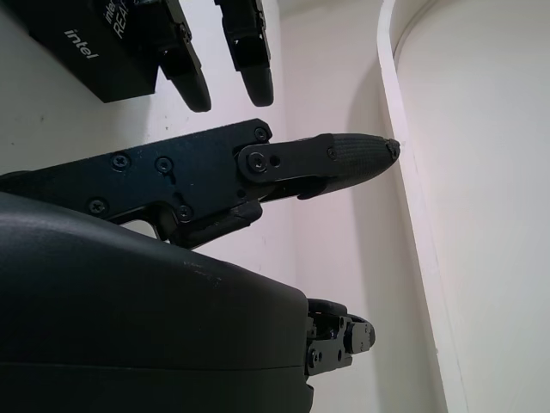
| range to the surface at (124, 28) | 0.195 m |
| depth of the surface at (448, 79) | 0.942 m |
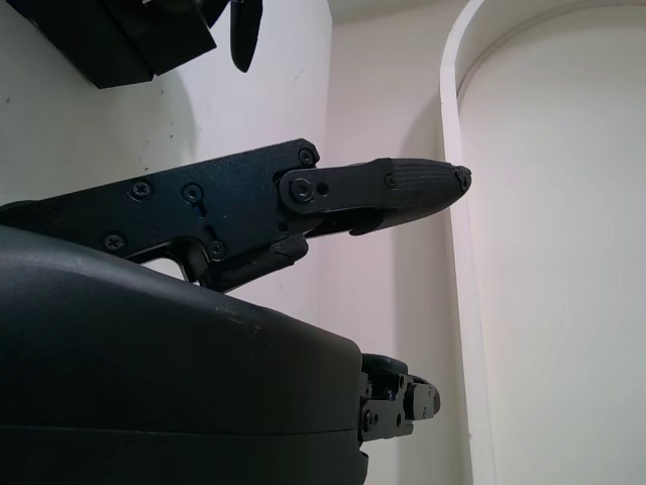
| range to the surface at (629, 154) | 0.836 m |
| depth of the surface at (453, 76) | 0.871 m |
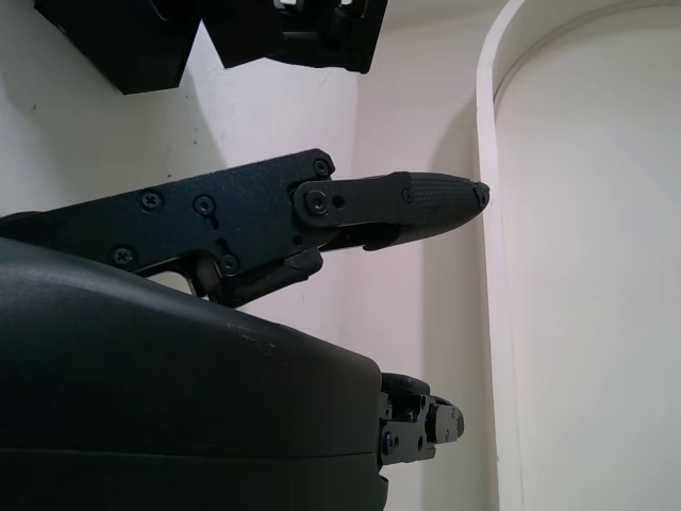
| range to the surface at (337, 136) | 0.706 m |
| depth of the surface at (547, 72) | 1.019 m |
